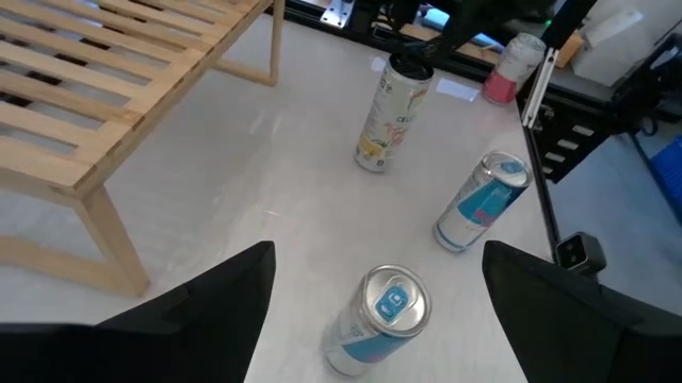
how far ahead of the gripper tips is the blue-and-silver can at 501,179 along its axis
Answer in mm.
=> 226 mm.
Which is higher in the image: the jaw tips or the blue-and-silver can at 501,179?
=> The blue-and-silver can at 501,179.
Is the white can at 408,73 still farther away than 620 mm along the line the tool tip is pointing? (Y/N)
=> N.
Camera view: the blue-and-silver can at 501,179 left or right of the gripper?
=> Right.
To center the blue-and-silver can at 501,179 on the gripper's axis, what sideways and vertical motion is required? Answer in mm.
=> Right: 143 mm; down: 45 mm.
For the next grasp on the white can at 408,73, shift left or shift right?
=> Right.
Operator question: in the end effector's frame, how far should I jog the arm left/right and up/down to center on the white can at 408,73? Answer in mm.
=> Right: 58 mm; up: 52 mm.
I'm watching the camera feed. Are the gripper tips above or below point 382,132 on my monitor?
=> Below.
